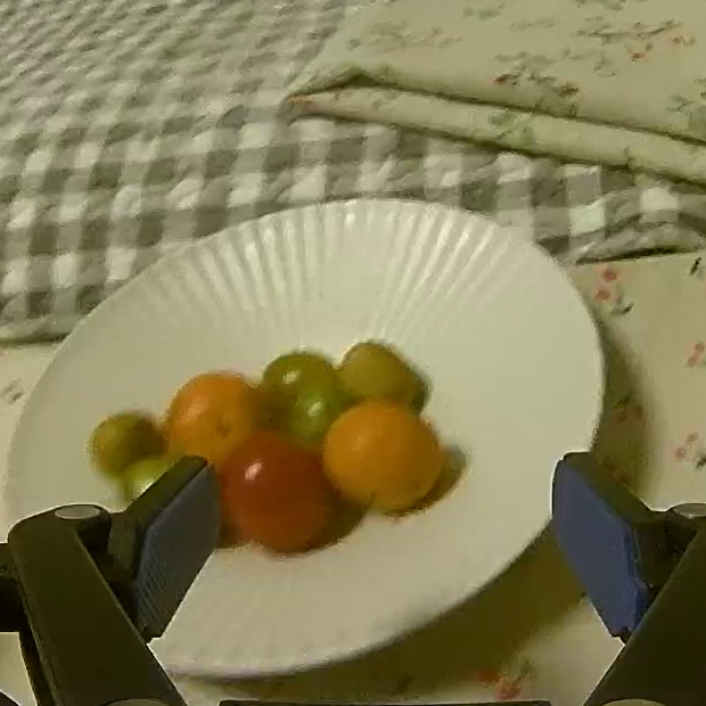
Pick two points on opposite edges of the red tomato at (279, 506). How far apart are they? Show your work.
Real size: about 3.9 cm
Edges: (245, 442), (303, 550)
Apparent size = sqrt((303 - 245)^2 + (550 - 442)^2) = 123 px
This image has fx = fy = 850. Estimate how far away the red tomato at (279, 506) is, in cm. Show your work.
Distance from the camera = focal length * real size / apparent size = 850 * 3.9 / 123 = 27.0 cm
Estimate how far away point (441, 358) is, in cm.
31.5
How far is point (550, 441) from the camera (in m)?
0.25
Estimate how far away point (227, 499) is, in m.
0.26
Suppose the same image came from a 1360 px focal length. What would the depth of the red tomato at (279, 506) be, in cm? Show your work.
Distance from the camera = focal length * real size / apparent size = 1360 * 3.9 / 123 = 43.1 cm
